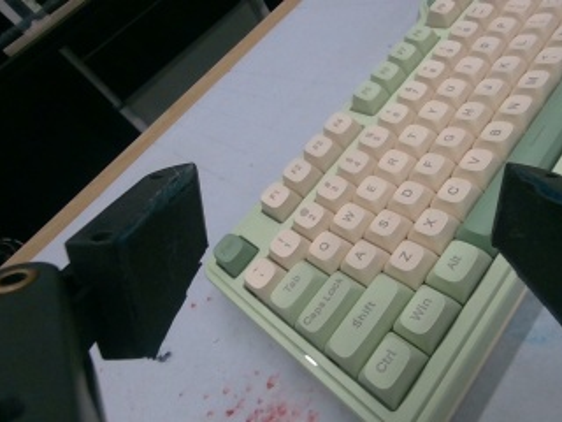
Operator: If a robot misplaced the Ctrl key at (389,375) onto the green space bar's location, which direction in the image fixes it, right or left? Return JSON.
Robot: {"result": "left"}
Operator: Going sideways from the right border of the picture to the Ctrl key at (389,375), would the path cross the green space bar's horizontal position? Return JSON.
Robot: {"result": "yes"}
